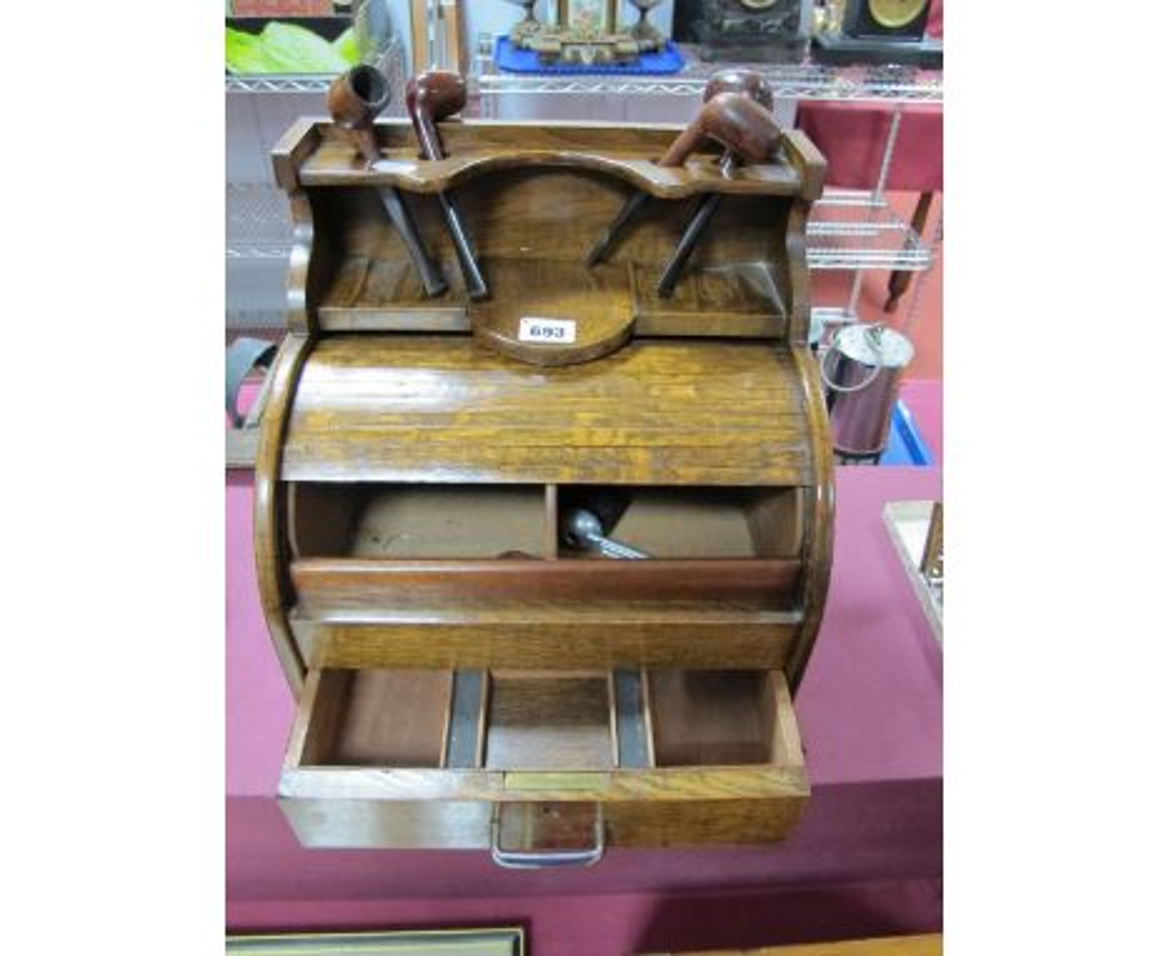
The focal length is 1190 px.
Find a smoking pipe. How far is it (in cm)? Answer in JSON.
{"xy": [359, 123], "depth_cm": 69.2}
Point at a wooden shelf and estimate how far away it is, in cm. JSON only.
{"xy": [539, 151], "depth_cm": 71.9}
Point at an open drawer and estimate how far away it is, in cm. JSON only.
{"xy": [541, 762], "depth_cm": 72.5}
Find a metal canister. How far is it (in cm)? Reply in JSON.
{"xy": [864, 386], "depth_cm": 116.7}
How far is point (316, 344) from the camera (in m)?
0.71
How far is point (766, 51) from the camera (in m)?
1.40
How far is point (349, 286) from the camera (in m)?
0.73
